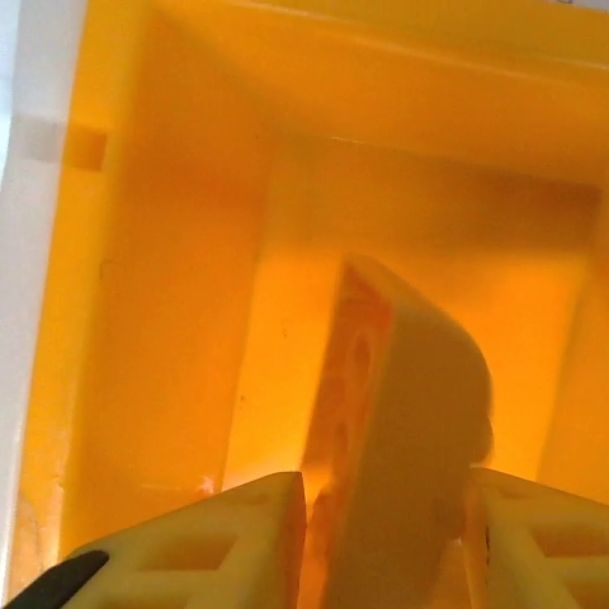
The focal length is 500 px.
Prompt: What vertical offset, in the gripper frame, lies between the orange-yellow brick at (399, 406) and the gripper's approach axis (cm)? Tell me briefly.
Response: 3.3 centimeters up.

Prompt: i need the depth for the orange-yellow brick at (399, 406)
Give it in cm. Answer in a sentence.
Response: The camera is 6.3 centimeters from the orange-yellow brick at (399, 406).

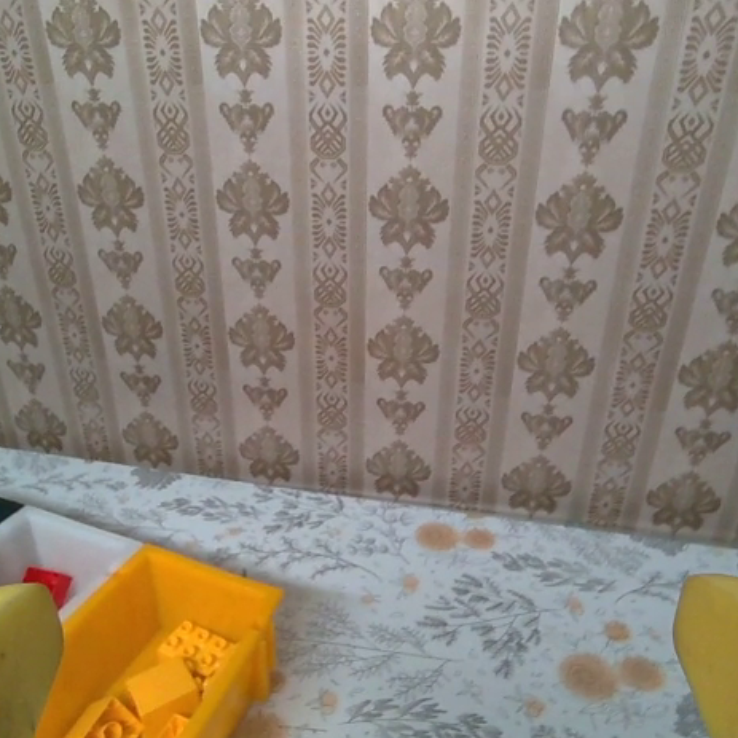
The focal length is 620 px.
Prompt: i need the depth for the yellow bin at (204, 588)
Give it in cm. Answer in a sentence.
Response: The camera is 45.1 centimeters from the yellow bin at (204, 588).

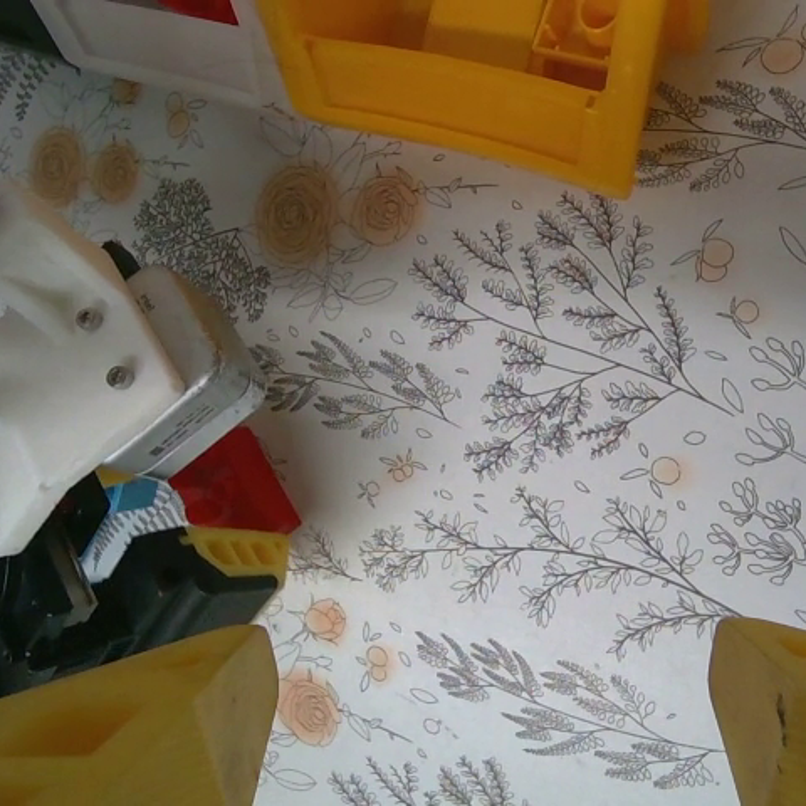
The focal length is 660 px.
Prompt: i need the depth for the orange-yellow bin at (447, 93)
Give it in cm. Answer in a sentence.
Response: The camera is 18.9 centimeters from the orange-yellow bin at (447, 93).

